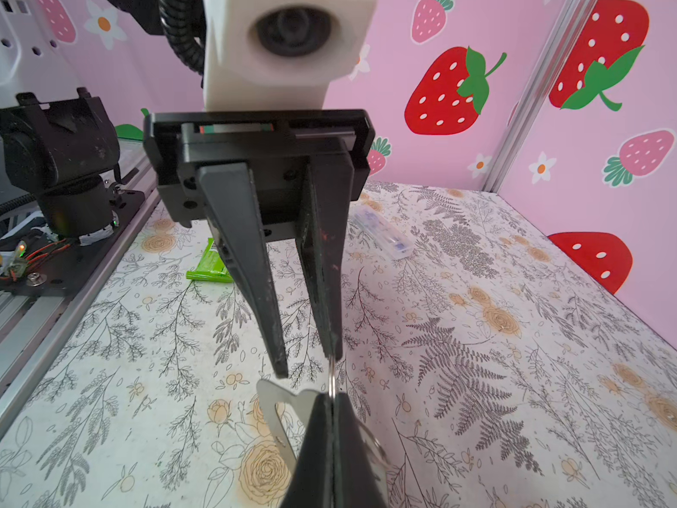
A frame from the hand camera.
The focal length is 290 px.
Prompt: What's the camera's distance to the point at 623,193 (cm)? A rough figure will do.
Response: 49 cm.

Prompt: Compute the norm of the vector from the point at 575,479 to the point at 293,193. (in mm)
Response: 317 mm.

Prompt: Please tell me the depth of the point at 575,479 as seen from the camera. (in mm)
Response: 248 mm.

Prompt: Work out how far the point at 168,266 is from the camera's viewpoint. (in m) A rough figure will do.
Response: 0.35 m.

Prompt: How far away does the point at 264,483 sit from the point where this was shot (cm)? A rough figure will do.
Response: 21 cm.

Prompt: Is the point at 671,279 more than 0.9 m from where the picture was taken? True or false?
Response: False.

